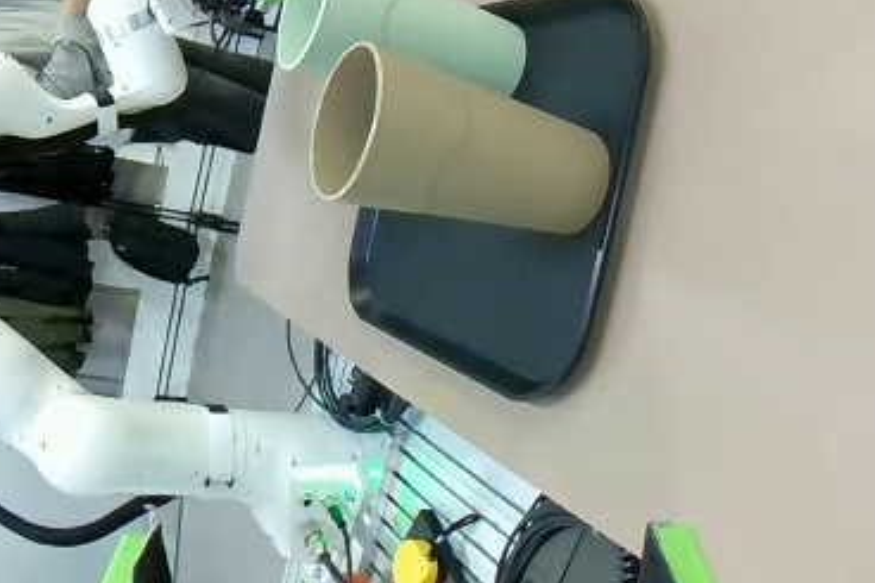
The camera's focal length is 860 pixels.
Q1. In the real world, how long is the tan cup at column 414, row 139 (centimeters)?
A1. 16.9 centimeters

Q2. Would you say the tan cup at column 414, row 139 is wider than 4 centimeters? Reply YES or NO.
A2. YES

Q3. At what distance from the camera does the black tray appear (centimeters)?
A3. 59.0 centimeters

